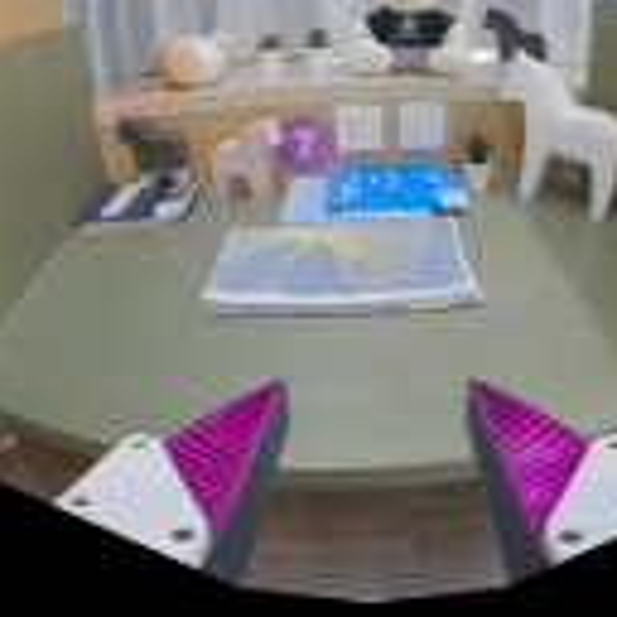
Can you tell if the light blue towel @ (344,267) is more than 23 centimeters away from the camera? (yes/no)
Yes.
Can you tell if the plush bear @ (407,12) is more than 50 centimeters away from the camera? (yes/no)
Yes.
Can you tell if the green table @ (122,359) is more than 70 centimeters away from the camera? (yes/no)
No.
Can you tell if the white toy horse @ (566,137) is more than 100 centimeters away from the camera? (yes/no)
No.
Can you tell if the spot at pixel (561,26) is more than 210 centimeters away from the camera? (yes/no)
No.
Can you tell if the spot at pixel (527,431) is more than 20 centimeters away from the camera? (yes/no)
No.
